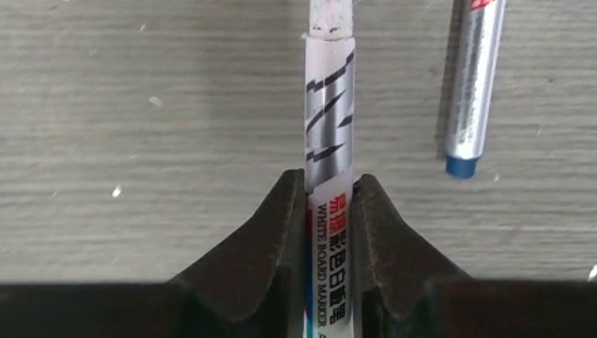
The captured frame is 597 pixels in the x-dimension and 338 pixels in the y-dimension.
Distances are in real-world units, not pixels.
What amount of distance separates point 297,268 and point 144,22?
3.49 inches

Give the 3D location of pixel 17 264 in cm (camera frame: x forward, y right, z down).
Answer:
(19.8, -8.9, 3.0)

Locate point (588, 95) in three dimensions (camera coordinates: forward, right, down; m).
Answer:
(0.168, 0.086, -0.022)

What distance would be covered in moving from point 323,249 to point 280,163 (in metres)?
0.06

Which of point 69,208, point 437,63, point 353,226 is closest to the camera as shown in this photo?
point 353,226

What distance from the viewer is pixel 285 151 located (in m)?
0.18

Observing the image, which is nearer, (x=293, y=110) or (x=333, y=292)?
(x=333, y=292)

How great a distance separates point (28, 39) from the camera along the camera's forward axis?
163 millimetres

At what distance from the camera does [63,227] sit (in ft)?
0.63

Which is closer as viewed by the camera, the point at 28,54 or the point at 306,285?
the point at 306,285

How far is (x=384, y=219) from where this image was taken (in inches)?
4.25

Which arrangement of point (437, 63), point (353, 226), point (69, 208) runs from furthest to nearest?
point (69, 208)
point (437, 63)
point (353, 226)

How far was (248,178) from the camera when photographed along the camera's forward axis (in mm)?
182

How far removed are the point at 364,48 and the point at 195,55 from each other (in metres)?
0.05

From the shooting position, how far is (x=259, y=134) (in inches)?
6.90

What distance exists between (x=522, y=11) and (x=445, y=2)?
2.2 centimetres

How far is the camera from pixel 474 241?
0.631 ft

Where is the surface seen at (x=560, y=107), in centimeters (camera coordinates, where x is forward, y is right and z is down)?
(17.0, 7.8, -1.8)

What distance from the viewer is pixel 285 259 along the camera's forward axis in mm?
93

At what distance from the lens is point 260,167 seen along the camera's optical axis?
18.1 cm

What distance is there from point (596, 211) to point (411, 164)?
0.06 metres

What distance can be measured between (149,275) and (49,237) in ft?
0.11

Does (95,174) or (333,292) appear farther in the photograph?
(95,174)
